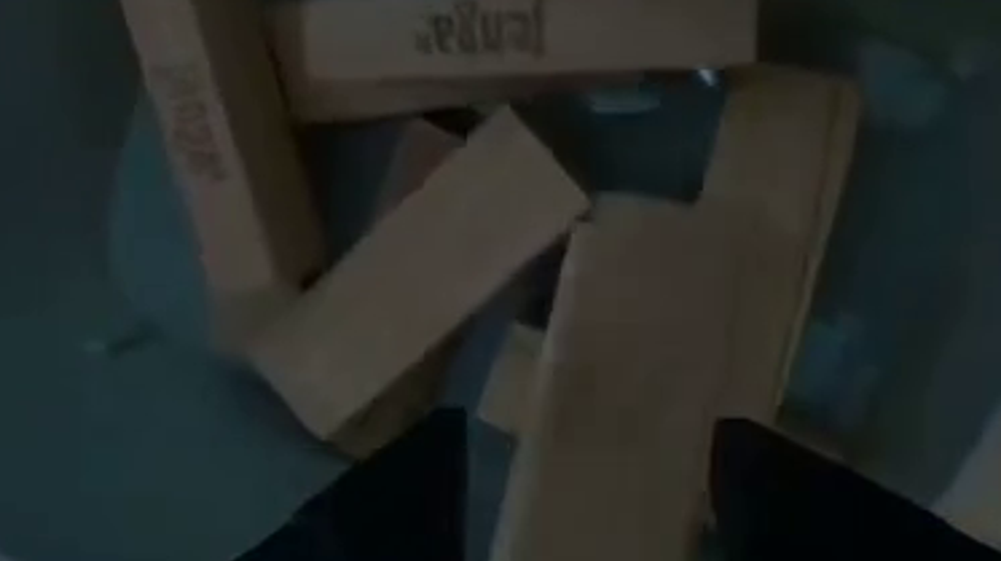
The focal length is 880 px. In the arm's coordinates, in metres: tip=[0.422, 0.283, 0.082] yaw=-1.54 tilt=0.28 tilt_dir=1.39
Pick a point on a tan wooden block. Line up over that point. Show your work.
Tan wooden block: pixel (495, 208)
Going straight down, the gripper lands at: (648, 331)
Offset right in the image ~ -0.029 m
Offset up in the image ~ 0.017 m
Image right, in the arm's axes = (cos(yaw), sin(yaw)) = (cos(-1.54), sin(-1.54)) = (0.031, -1.000)
Image up, in the arm's axes = (-sin(yaw), cos(yaw)) = (1.000, 0.031)
Move = offset right * image right + offset up * image up = -0.029 * (0.031, -1.000) + 0.017 * (1.000, 0.031) = (0.016, 0.030) m
Target = tip + move = (0.422, 0.283) + (0.016, 0.030) = (0.438, 0.313) m
Distance to move = sqrt(0.016**2 + 0.030**2) = 0.034 m
Lined up before the move (within 0.02 m)? 0.034 >= 0.02, so no
